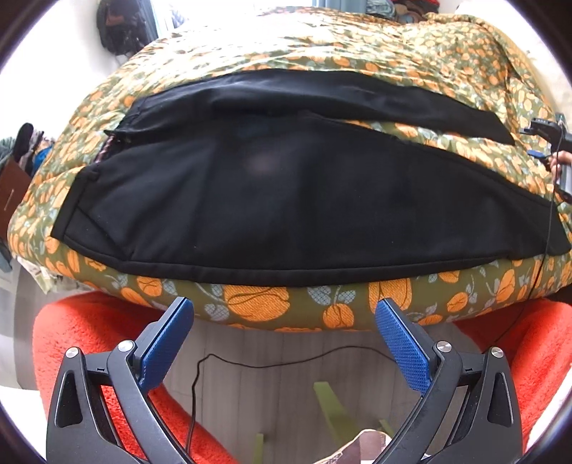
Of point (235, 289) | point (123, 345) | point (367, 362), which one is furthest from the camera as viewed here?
point (367, 362)

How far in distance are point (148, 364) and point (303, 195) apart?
18.5cm

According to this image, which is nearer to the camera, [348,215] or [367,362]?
[348,215]

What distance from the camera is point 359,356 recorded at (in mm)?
561

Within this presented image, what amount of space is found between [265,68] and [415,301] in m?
0.476

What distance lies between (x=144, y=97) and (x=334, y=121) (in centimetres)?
40.1

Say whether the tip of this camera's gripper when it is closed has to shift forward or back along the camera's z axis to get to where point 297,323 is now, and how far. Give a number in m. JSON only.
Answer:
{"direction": "forward", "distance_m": 0.054}

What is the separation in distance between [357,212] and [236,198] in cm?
11.7

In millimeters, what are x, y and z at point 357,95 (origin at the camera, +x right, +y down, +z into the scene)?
(127, -244, 307)

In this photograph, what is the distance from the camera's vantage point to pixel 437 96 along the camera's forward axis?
346 millimetres

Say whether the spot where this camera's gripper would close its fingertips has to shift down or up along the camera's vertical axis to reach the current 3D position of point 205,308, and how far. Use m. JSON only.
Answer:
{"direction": "down", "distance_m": 0.029}

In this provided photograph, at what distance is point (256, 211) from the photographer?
200mm

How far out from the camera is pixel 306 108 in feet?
0.862

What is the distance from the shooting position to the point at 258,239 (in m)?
0.189

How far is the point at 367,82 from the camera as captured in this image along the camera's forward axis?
343 mm

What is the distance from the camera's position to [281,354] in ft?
1.898

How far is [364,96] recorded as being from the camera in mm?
312

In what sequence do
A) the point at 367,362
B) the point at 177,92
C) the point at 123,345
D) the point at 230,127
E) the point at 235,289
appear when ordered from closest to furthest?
1. the point at 123,345
2. the point at 235,289
3. the point at 230,127
4. the point at 177,92
5. the point at 367,362

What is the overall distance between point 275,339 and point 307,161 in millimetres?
534

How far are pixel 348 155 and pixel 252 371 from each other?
2.006ft

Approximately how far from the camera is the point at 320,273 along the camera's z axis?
18.0cm

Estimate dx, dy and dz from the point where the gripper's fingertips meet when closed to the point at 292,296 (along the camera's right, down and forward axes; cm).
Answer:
(0.8, 1.5, 5.2)

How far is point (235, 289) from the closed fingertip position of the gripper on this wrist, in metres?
0.067

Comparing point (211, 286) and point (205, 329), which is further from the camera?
point (205, 329)

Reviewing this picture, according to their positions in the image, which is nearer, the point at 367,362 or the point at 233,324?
the point at 233,324

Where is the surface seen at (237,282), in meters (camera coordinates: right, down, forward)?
(-0.038, 0.038, 0.179)

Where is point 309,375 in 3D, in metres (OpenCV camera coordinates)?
(0.075, 0.398, 0.547)
